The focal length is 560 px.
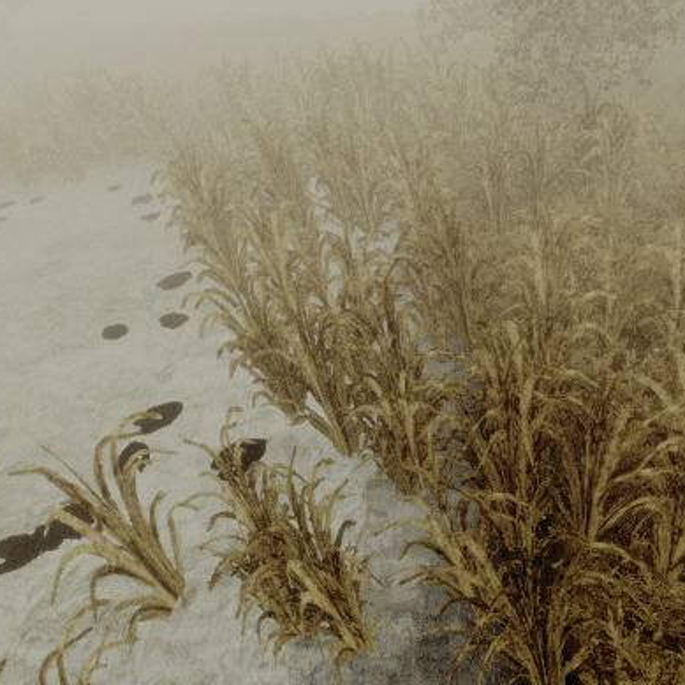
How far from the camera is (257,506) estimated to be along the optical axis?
13.3ft

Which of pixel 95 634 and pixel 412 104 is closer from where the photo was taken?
pixel 95 634

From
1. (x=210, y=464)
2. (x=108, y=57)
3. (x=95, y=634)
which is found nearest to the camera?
(x=95, y=634)

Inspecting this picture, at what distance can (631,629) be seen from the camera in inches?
144

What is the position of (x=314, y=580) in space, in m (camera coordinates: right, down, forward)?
(-0.16, 1.42, 3.54)

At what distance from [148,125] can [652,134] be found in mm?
10005

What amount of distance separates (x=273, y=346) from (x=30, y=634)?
3.01 metres

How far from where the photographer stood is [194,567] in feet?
16.3

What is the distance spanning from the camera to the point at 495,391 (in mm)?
3580

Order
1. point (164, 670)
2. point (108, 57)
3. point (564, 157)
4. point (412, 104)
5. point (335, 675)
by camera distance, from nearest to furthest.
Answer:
1. point (335, 675)
2. point (164, 670)
3. point (564, 157)
4. point (412, 104)
5. point (108, 57)

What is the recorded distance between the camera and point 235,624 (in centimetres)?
449

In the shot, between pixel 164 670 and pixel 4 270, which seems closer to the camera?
pixel 164 670

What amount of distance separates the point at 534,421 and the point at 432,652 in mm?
1721

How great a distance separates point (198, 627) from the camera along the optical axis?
4568mm

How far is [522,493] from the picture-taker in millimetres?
3794

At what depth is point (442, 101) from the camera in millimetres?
9348

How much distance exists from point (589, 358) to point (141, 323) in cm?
596

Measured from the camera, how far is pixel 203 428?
628 centimetres

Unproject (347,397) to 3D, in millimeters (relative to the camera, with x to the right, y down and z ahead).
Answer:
(59, 439, 4805)

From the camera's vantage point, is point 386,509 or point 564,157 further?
point 564,157

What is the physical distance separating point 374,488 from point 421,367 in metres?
1.50

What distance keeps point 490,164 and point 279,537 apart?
5195 mm

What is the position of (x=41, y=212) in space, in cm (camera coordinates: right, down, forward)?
(-635, -282, 1214)
